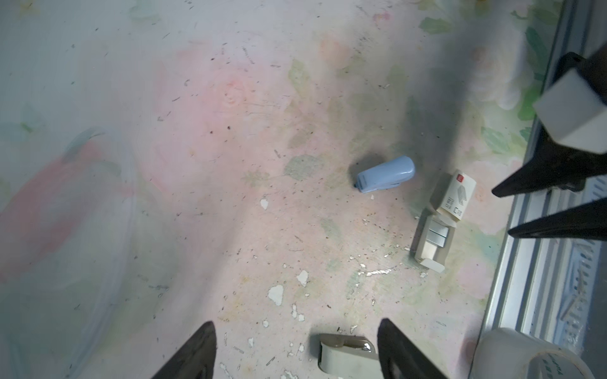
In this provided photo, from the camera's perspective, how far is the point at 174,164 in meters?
0.256

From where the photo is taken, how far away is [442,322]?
0.853 ft

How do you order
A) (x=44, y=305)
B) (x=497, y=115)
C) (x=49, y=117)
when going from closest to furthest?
(x=44, y=305) < (x=49, y=117) < (x=497, y=115)

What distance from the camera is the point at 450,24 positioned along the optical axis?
32.1cm

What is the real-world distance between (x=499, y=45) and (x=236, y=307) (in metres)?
0.512

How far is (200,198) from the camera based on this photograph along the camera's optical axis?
253 millimetres

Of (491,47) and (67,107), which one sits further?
(491,47)

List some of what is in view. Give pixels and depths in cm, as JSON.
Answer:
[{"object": "beige stapler", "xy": [348, 352], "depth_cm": 22.5}]

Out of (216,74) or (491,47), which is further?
(491,47)

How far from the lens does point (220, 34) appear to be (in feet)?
0.932

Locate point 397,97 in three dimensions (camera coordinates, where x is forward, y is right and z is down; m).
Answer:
(0.296, 0.143, -0.142)

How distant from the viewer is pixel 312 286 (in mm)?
251

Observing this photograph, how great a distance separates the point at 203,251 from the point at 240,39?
0.264 m

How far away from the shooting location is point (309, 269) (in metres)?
0.254

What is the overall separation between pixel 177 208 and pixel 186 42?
0.205 m

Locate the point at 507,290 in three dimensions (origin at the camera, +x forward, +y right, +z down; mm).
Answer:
(273, 274, 100)

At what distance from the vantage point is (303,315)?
0.246m

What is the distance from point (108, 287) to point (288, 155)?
9.62 inches
